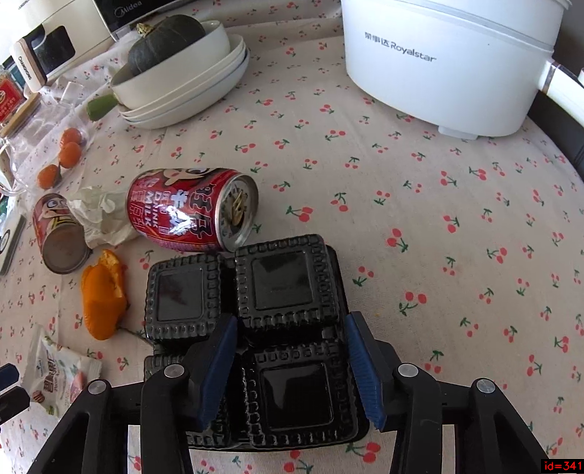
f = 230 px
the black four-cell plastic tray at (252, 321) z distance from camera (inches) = 4
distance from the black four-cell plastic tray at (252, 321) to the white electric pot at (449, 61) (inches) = 8
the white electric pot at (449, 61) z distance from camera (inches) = 5
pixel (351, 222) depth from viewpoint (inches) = 6
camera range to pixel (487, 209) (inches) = 6
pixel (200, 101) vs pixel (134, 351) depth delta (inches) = 3
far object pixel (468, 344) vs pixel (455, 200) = pixel (455, 200)
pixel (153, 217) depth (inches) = 6
